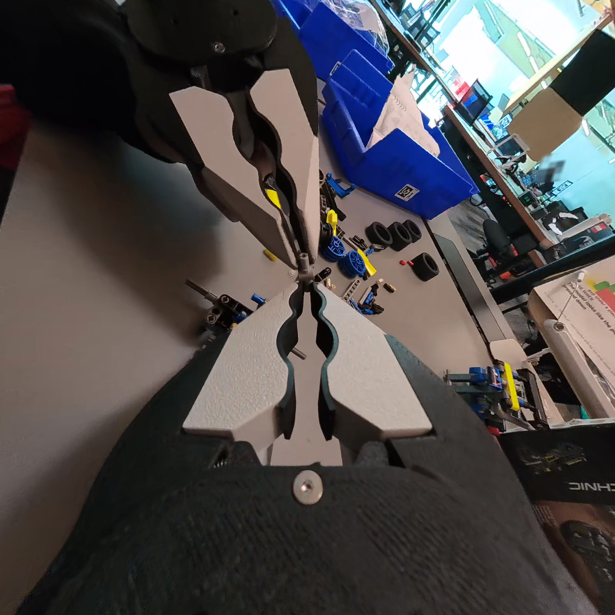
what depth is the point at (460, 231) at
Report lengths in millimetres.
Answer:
3352 millimetres
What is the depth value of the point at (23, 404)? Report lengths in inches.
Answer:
4.8 inches
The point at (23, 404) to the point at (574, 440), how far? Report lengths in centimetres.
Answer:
45.4 centimetres
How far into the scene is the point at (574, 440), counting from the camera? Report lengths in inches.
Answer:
10.8 inches
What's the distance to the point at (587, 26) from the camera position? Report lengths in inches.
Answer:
172.7 inches
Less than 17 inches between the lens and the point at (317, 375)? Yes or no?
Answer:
yes
